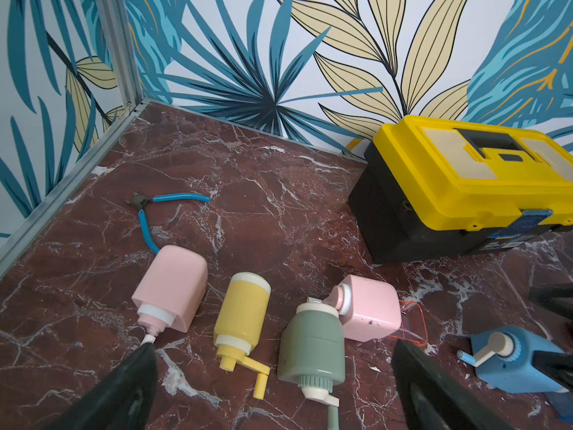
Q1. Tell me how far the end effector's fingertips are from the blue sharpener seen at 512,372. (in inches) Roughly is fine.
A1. 15 inches

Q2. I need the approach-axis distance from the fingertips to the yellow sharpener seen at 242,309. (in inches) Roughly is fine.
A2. 4 inches

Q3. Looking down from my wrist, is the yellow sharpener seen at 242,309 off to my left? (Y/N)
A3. Y

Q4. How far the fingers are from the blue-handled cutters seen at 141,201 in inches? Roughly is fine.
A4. 14 inches

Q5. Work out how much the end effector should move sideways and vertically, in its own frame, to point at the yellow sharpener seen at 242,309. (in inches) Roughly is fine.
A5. left by 1 inch, down by 4 inches

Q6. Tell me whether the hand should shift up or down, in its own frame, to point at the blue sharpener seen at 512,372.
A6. down

